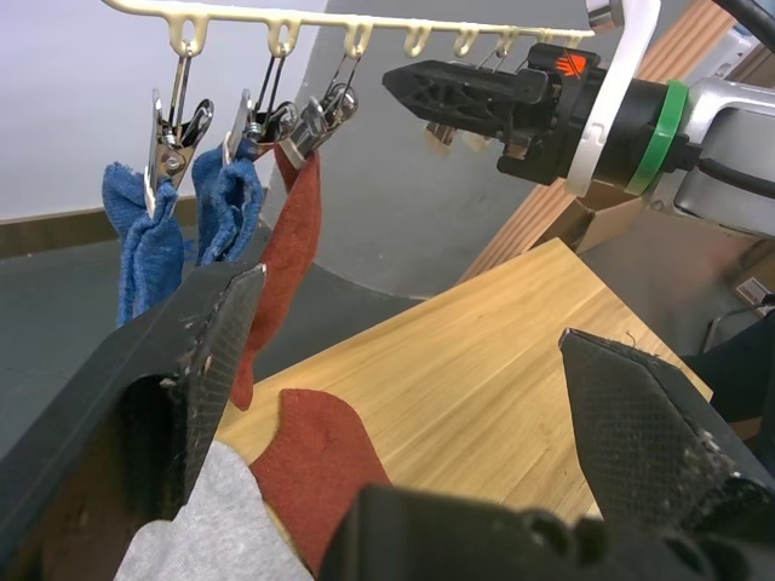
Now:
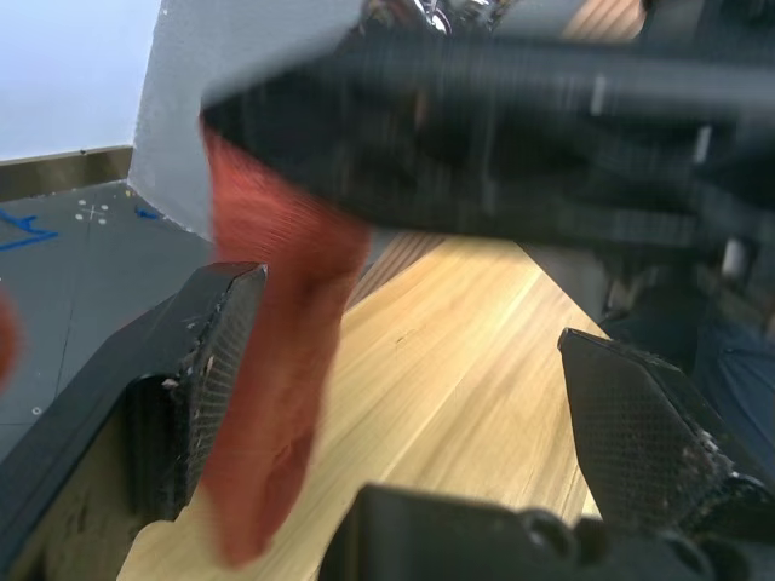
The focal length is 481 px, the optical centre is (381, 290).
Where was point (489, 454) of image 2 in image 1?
[541, 404]
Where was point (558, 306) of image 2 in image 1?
[618, 314]
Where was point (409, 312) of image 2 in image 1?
[490, 300]
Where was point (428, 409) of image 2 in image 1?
[497, 366]
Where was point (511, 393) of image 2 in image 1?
hidden
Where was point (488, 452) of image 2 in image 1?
[540, 402]
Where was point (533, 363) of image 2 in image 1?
hidden
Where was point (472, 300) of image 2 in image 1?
[541, 298]
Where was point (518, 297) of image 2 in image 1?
[581, 302]
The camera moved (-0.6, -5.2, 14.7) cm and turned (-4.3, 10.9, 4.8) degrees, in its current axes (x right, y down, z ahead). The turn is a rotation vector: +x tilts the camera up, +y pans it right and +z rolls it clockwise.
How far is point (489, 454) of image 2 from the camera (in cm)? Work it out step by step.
Match in image 1: (541, 404)
Lens distortion: small
Corrected for the turn = (541, 404) rotated by (4.3, -10.9, -4.8) degrees = (450, 353)
Parallax in y = 353 - 454 = -101 px
Pixels from centre = 353 - 290 = 63 px
Depth = (focal length * move down - pixels from centre * move ahead) / parallax = (481 * (-5.2) - 63 * 14.7) / (-101) = (-2501.2 - 926.1) / (-101) = -3427.3 / (-101) = 33.9 cm
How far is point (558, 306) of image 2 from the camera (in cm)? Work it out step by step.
Match in image 1: (618, 314)
Lens distortion: small
Corrected for the turn = (618, 314) rotated by (4.3, -10.9, -4.8) degrees = (513, 263)
Parallax in x = 513 - 558 = -45 px
Pixels from centre = 513 - 381 = 132 px
Depth = (focal length * move right - pixels from centre * move ahead) / parallax = (481 * (-0.6) - 132 * 14.7) / (-45) = (-288.6 - 1940.4) / (-45) = -2229 / (-45) = 49.5 cm
